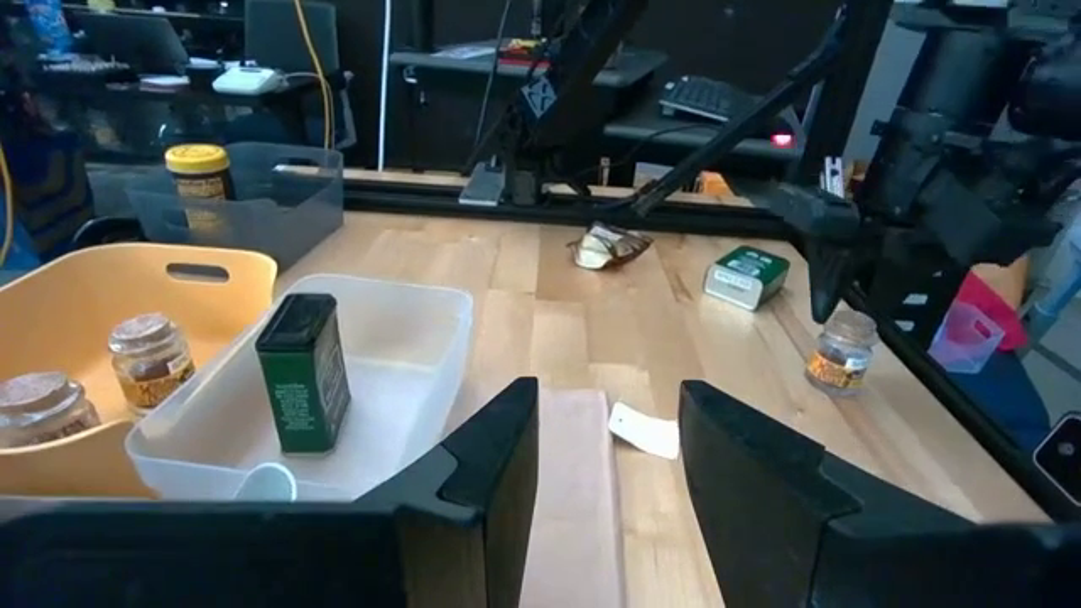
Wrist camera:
- the small white card at (651, 433) camera depth: 378 millimeters
- the small green tin at (745, 277) camera depth: 541 millimeters
- the green box at (298, 345) camera depth: 294 millimeters
- the yellow tray camera depth: 395 millimeters
- the green box at (298, 345) longest visible dimension: 96 millimeters
